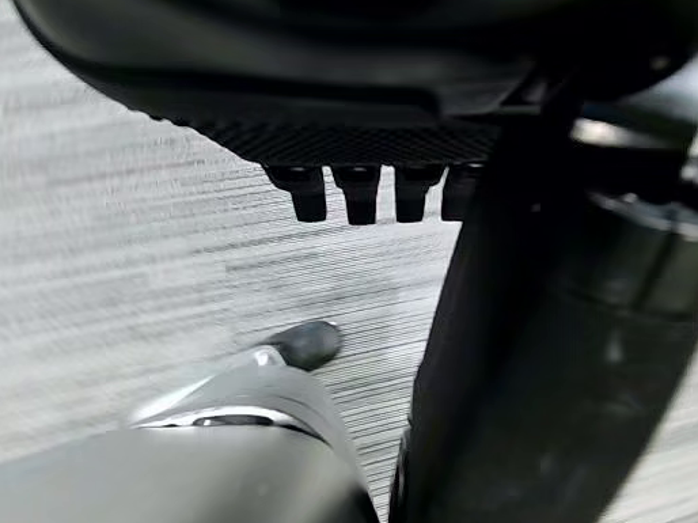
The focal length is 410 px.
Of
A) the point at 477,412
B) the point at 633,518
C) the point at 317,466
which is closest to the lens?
the point at 477,412

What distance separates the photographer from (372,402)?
0.585 m

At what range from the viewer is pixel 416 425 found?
7.4 centimetres

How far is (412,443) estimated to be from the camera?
0.245ft

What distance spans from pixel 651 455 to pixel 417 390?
29.56 inches

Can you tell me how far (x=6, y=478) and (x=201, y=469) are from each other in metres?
0.053

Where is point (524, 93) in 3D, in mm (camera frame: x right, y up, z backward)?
(24, 23, -54)

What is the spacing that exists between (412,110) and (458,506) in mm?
64

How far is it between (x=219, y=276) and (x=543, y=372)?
597mm

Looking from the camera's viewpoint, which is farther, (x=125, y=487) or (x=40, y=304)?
(x=40, y=304)

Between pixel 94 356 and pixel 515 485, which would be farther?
pixel 94 356

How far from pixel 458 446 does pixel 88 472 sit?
9.7cm

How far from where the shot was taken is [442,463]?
66 millimetres

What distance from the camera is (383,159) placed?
0.090 metres

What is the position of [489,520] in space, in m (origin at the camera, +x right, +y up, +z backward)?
(0.023, -0.042, -0.064)

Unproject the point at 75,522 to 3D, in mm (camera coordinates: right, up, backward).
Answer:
(-57, -55, -91)

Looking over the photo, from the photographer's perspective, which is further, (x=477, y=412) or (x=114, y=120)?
(x=114, y=120)

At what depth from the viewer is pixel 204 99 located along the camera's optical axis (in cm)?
6.6

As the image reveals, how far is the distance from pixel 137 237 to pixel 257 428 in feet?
1.853

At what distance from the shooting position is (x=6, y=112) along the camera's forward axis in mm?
636

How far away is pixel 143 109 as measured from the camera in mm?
72

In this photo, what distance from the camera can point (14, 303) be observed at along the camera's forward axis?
0.597m

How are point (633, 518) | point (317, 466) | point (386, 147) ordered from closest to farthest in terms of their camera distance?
point (386, 147) < point (317, 466) < point (633, 518)
